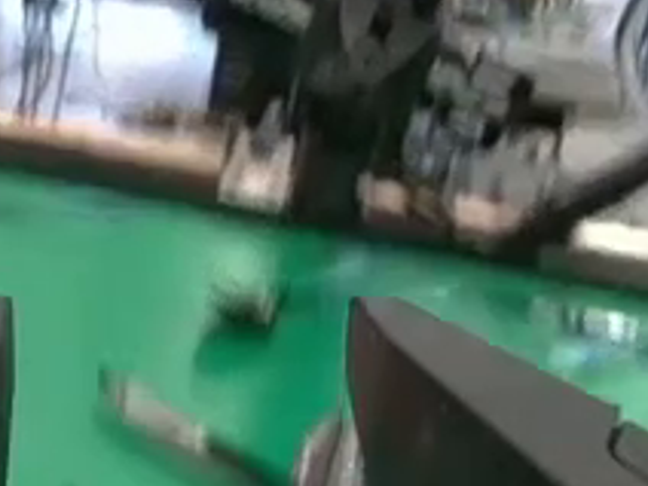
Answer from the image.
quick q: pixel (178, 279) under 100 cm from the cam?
Yes

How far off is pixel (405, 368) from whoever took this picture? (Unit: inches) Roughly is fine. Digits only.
4

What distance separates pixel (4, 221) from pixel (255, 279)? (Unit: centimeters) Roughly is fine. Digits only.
17

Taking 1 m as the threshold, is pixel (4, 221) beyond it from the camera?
No

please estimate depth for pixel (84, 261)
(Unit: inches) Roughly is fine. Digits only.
24

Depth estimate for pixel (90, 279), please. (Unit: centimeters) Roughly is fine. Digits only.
60

